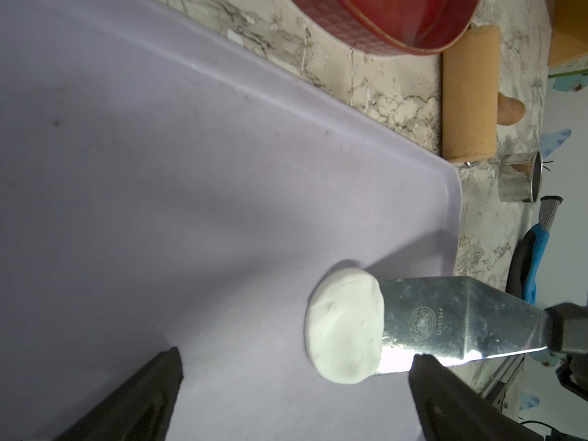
Tell me which is closer to the gripper: the scraper at (454, 316) or the wrapper at (344, 325).
=> The wrapper
